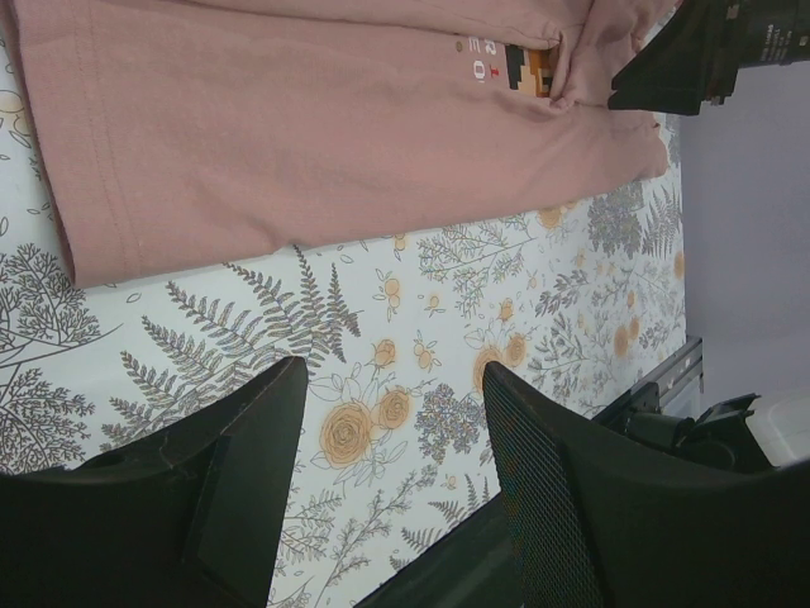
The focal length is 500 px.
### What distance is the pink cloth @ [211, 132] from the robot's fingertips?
162 millimeters

